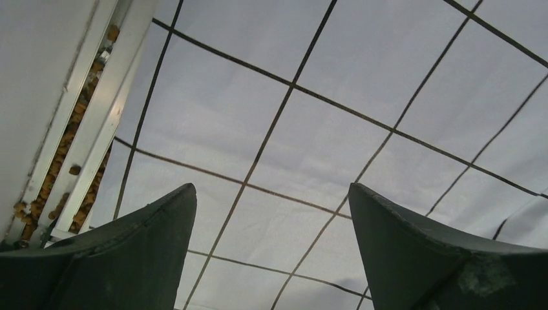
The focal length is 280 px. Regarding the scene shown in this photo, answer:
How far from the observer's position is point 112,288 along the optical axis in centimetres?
7.2

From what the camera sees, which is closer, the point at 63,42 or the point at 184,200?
the point at 184,200

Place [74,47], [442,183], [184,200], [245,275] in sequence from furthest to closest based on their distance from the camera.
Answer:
[245,275] → [442,183] → [74,47] → [184,200]

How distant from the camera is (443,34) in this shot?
174 mm

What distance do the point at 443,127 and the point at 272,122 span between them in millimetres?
129

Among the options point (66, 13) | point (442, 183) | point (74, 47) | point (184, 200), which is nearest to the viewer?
point (184, 200)

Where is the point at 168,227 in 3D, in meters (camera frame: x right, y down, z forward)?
(-0.042, 0.028, 0.109)

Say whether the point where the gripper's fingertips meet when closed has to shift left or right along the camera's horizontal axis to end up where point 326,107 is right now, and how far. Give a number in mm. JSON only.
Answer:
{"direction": "right", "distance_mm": 37}

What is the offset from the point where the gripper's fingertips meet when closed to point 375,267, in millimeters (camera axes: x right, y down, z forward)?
(42, 27, -39)

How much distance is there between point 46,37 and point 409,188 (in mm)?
284

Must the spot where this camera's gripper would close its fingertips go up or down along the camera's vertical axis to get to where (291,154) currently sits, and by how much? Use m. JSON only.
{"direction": "up", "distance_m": 0.019}

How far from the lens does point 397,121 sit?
0.658 feet

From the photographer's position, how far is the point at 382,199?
114 millimetres

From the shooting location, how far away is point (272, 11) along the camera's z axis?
0.16 m

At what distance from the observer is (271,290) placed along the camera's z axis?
0.28 metres

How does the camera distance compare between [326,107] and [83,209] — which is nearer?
[326,107]

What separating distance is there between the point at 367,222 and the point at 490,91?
0.512 ft

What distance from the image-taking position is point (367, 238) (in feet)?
0.39

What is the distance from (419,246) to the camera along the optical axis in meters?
0.08

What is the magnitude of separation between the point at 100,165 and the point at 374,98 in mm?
216

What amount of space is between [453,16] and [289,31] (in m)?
0.10

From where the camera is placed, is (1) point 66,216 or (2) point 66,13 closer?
(2) point 66,13

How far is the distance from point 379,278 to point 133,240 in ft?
0.29

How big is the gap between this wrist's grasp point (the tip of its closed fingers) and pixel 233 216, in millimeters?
91

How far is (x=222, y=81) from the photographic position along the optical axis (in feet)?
0.57

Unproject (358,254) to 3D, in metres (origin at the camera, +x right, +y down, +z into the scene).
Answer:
(0.080, 0.095, 0.265)

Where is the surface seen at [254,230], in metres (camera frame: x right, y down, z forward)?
(-0.018, 0.063, 0.237)
